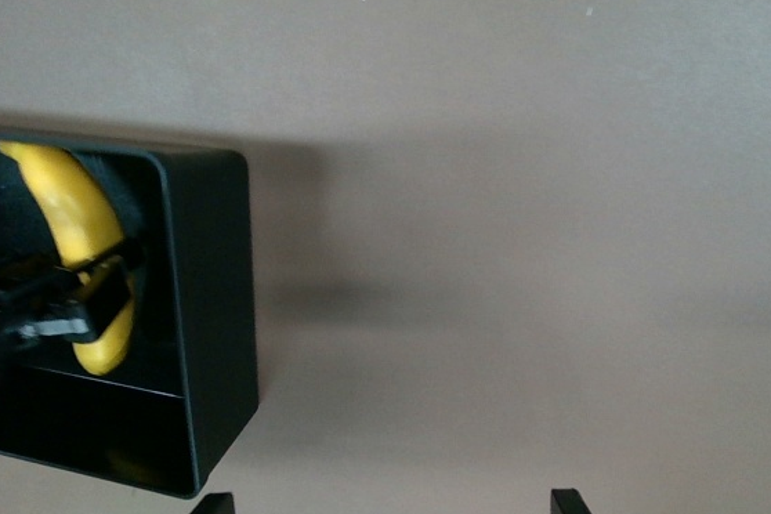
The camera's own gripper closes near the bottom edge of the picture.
The fingertips will meet the banana at x=80, y=248 after a gripper-frame move of 0.223 m left, 0.075 m up and 0.207 m forward.
